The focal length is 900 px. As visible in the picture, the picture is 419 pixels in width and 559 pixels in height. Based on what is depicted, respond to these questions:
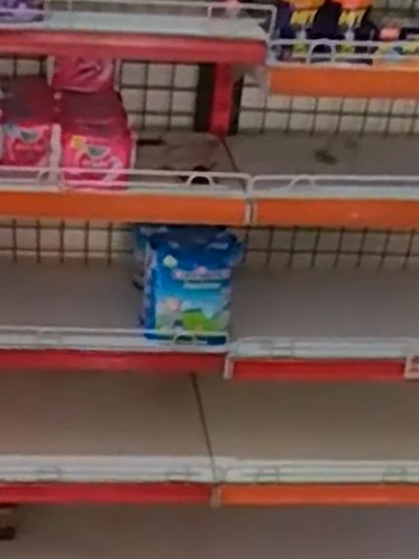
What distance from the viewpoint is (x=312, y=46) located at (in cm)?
136.5

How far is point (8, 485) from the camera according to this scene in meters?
1.64

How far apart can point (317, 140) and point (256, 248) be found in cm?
24.3

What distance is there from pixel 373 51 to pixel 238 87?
33.2cm

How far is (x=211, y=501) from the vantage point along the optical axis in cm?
163.9

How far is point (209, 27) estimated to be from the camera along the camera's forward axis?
148.4 cm

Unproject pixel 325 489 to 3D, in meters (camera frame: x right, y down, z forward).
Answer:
(0.215, 0.396, 1.710)

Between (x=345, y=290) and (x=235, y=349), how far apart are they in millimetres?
441

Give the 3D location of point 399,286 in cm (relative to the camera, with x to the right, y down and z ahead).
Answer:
(40.2, 1.6, 197.1)

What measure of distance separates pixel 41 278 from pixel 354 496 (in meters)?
0.76

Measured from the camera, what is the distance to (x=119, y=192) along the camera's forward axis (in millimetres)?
1419

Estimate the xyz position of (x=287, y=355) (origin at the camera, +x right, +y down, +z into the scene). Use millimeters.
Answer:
(134, 135, 1596)

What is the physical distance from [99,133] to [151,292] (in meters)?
0.30

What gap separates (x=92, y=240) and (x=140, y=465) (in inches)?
18.82

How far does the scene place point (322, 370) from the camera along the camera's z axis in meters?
1.64

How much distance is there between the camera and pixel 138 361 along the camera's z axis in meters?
1.62

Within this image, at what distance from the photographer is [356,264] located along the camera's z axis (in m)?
1.93

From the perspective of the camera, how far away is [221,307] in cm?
156.5
